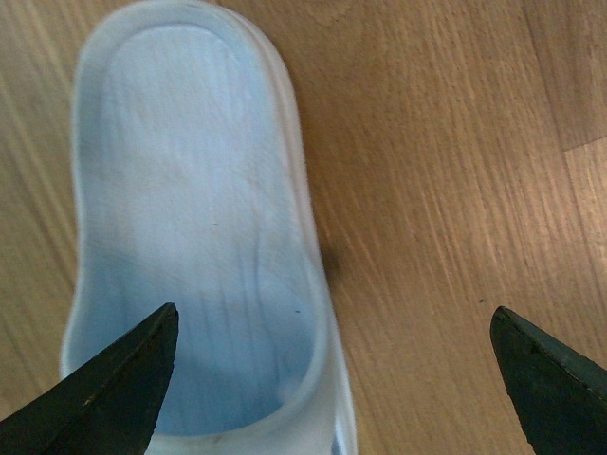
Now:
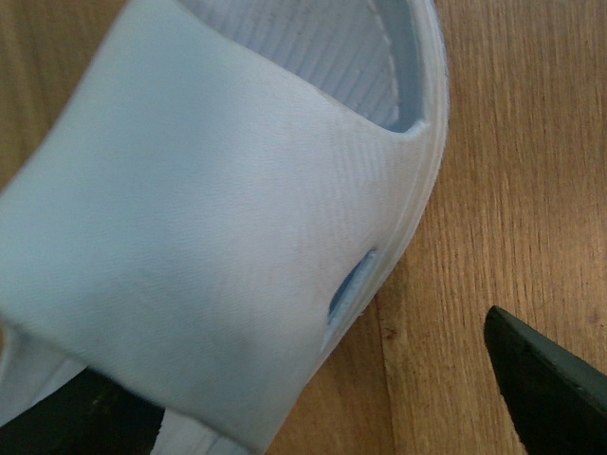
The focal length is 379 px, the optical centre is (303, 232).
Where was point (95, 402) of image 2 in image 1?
on the gripper
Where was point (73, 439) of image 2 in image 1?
on the gripper
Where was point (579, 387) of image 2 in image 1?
on the gripper
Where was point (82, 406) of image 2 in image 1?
on the gripper
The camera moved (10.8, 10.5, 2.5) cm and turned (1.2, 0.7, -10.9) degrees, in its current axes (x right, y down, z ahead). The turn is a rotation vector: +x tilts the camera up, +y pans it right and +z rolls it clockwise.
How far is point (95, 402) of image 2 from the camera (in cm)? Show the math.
Match in image 1: it moves with the camera, so can't triangulate
Estimated depth ≈ 6.3 cm
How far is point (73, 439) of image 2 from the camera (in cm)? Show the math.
Match in image 1: it moves with the camera, so can't triangulate
Estimated depth ≈ 5.8 cm
